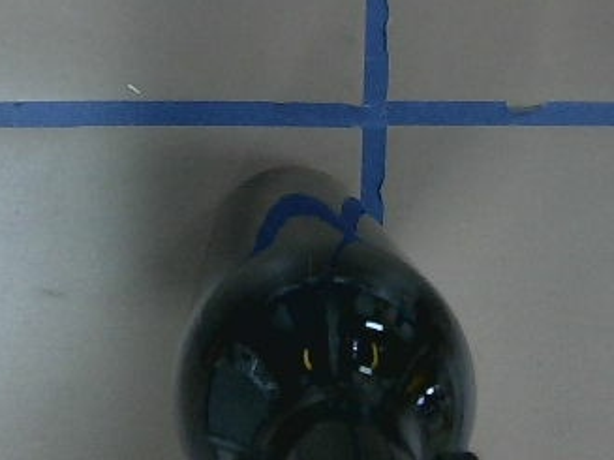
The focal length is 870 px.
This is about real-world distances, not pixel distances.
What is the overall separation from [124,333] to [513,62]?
0.636 ft

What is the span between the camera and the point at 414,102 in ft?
1.15

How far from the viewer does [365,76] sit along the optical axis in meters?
0.35

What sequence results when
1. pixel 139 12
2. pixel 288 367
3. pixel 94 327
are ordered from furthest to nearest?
pixel 94 327 > pixel 139 12 > pixel 288 367

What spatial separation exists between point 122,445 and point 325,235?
0.18m

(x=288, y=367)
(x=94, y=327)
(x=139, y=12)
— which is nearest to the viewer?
(x=288, y=367)

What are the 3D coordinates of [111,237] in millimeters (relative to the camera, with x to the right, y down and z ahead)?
(-79, 3, 351)

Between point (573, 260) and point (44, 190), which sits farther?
point (573, 260)

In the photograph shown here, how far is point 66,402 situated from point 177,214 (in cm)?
9.2

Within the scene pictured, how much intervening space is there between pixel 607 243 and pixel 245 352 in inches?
8.85

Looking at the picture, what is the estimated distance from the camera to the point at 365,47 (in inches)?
13.55

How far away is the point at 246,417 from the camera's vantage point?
19.4cm

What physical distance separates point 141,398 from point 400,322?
7.69 inches

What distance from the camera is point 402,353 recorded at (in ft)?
0.64

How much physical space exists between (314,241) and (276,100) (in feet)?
0.43

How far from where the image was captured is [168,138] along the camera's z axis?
345 millimetres

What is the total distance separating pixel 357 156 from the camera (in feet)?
1.16

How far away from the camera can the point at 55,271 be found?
1.153 ft

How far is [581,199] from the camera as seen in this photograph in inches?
14.42

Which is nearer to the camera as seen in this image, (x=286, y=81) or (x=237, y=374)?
(x=237, y=374)

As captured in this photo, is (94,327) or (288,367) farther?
(94,327)

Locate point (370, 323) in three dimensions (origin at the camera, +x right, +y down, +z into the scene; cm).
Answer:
(1.4, 2.1, 19.7)

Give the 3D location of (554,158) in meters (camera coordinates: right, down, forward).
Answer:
(0.103, -0.030, 0.361)
